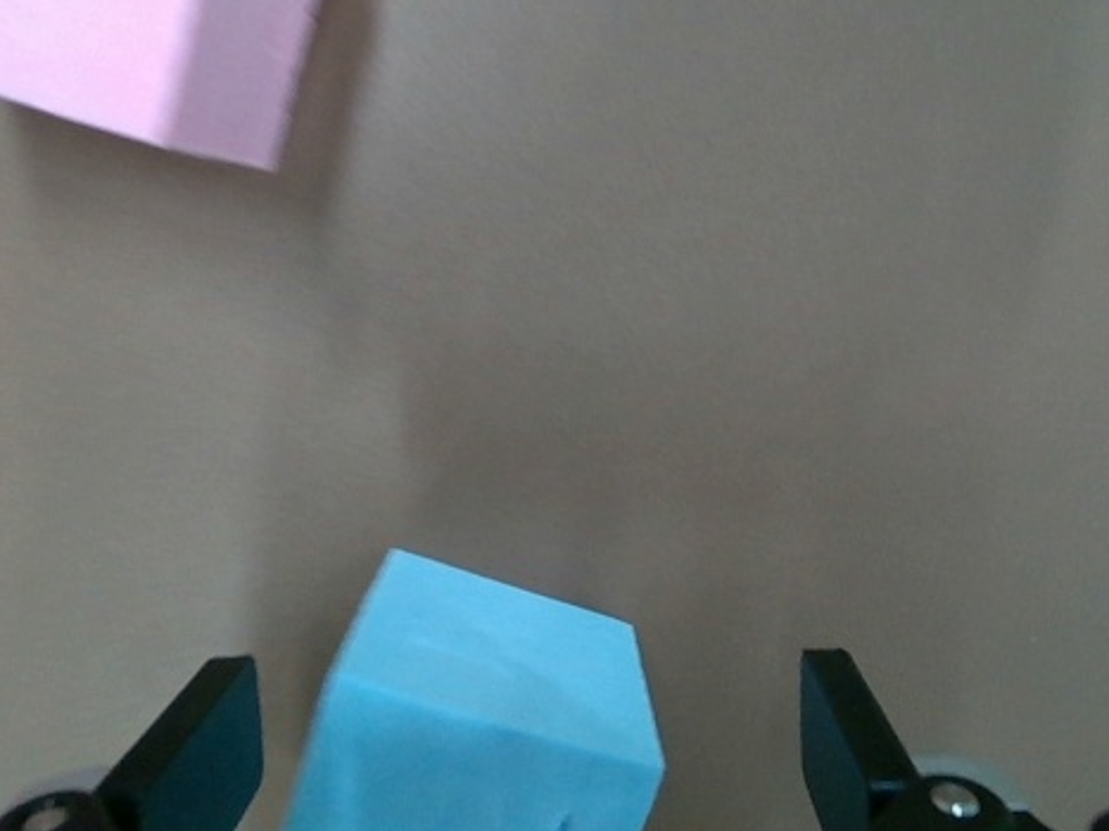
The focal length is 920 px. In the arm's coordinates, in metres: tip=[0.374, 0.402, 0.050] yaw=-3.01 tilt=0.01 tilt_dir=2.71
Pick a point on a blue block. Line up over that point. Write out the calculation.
Blue block: pixel (483, 763)
Going straight down, the gripper lands at: (541, 558)
Error right in the image: about -0.009 m
Error up in the image: about -0.013 m
Image right, in the arm's axes = (cos(yaw), sin(yaw)) = (cos(-3.01), sin(-3.01)) = (-0.991, -0.131)
Image up, in the arm's axes = (-sin(yaw), cos(yaw)) = (0.131, -0.991)
Move = error right * image right + error up * image up = -0.009 * (-0.991, -0.131) + (-0.013) * (0.131, -0.991) = (0.007, 0.014) m
Goal = tip + move = (0.374, 0.402) + (0.007, 0.014) = (0.381, 0.416) m
Distance to move = sqrt(0.007^2 + 0.014^2) = 0.016 m
Lined up to begin with (within 0.02 m)? 0.016 < 0.02, so yes
